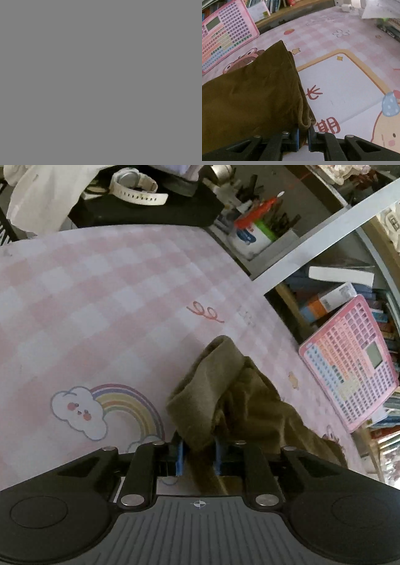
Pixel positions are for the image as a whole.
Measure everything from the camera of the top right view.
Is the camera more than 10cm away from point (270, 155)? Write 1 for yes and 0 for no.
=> 0
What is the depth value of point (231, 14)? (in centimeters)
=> It's roughly 44.6cm from the lens.
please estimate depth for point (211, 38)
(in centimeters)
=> I'd say 44.6cm.
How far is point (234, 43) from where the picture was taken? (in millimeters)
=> About 489mm from the camera.
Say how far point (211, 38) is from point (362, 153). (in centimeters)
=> It comes to 61.7cm.
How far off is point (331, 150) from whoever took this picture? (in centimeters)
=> 6.5cm, roughly.
